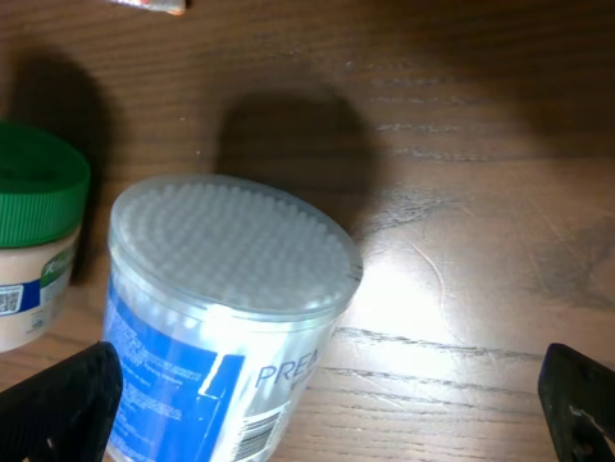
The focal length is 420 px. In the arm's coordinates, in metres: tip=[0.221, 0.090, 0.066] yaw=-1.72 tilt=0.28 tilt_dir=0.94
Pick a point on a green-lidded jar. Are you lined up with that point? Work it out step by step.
Green-lidded jar: at (3, 173)
Where the gripper would land: (354, 310)
Error right in the picture ≈ -0.133 m
Error up in the picture ≈ 0.035 m
Picture right, in the arm's axes = (cos(yaw), sin(yaw)) = (cos(-1.72), sin(-1.72)) = (-0.149, -0.989)
Picture up, in the arm's axes = (-sin(yaw), cos(yaw)) = (0.989, -0.149)
Move = error right × picture right + error up × picture up = -0.133 × (-0.149, -0.989) + 0.035 × (0.989, -0.149) = (0.054, 0.126) m
New position = tip + move = (0.221, 0.090) + (0.054, 0.126) = (0.275, 0.216) m
Distance to move = √(0.054² + 0.126²) = 0.137 m
Lined up (within 0.02 m)? 0.137 ≥ 0.02, so no
